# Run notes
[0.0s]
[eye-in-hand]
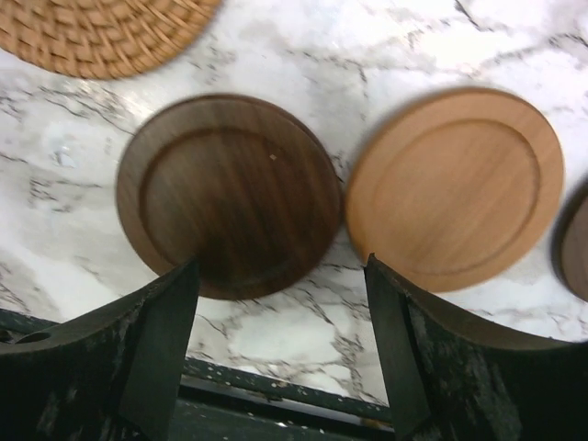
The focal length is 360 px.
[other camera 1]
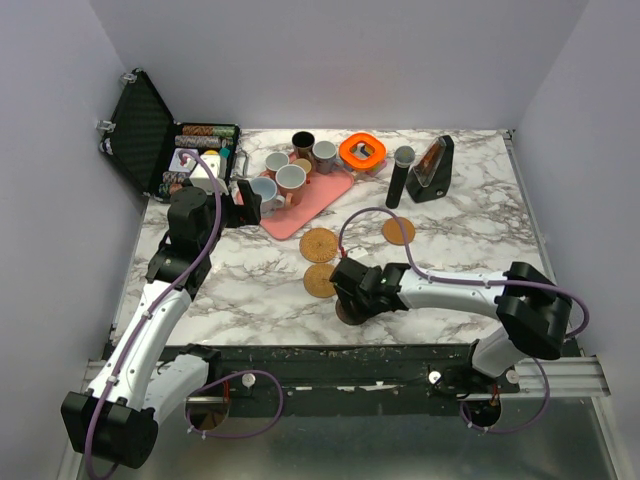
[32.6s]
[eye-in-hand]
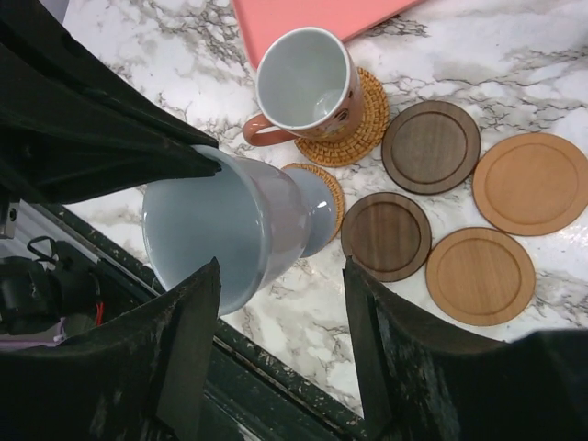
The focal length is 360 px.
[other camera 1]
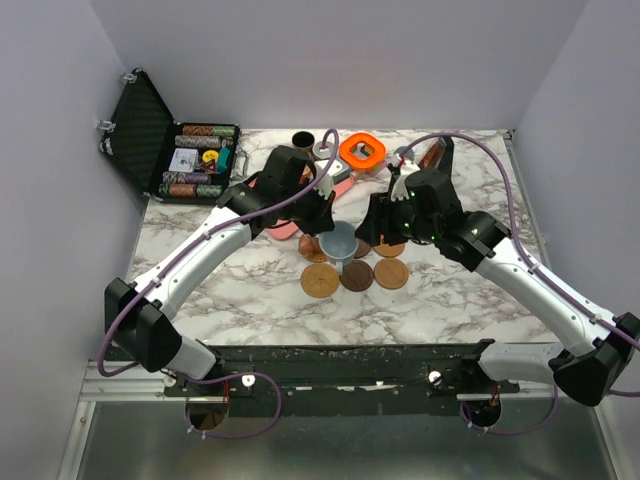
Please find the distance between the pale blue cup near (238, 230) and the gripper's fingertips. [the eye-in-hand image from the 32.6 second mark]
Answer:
8.5 cm in a straight line.
